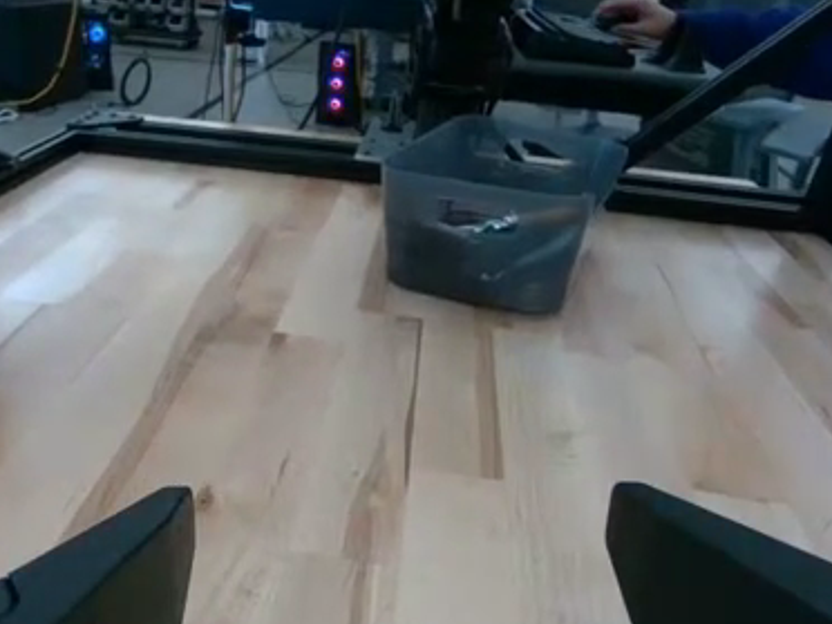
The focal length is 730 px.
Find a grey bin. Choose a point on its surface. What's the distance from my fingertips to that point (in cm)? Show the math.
Where the fingertips would meet: at (404, 513), depth ≈ 11.0 cm
Grey bin: at (497, 235), depth ≈ 45.6 cm
Ahead = object depth - fingertip depth = 45.6 - 11.0 = 34.6 cm
Right of the fingertips ≈ 9.1 cm
Down from the fingertips ≈ -11.4 cm
Straight-line distance = √(ahead² + right² + down²) = √(34.6² + 9.1² + (-11.4)²) = 37.5 cm
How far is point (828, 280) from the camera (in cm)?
57.7
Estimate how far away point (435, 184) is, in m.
0.45
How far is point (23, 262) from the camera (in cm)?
49.2
